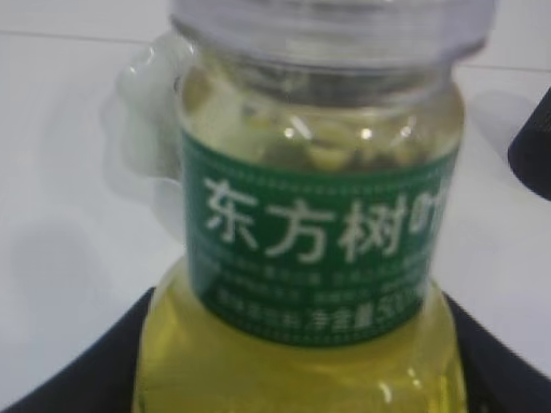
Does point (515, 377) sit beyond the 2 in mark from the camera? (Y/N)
Y

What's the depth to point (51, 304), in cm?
32.4

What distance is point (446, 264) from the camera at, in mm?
384

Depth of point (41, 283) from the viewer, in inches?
13.0

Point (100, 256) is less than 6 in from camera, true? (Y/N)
N

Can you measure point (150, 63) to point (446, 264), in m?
0.262

